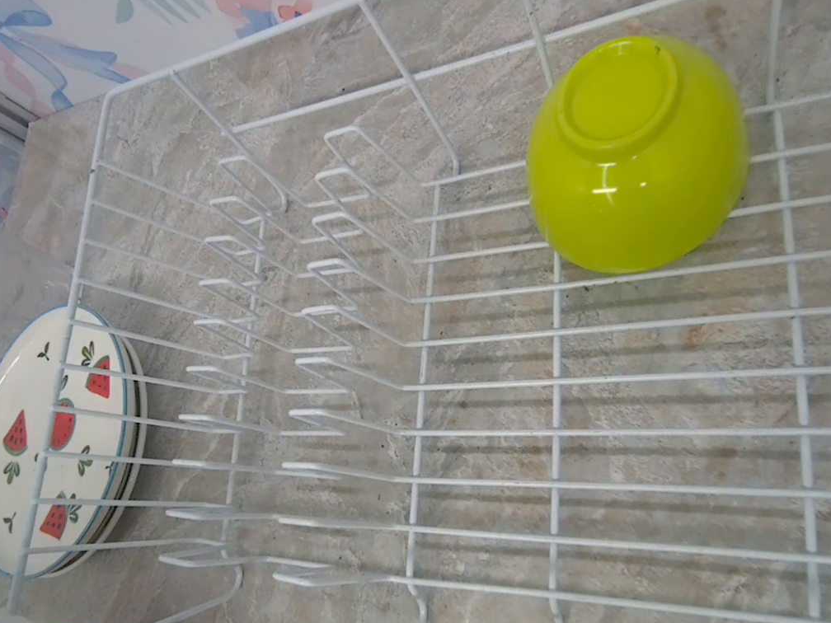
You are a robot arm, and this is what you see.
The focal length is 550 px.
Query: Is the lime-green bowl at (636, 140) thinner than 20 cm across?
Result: Yes
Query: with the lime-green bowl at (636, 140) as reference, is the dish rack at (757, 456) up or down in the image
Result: Down
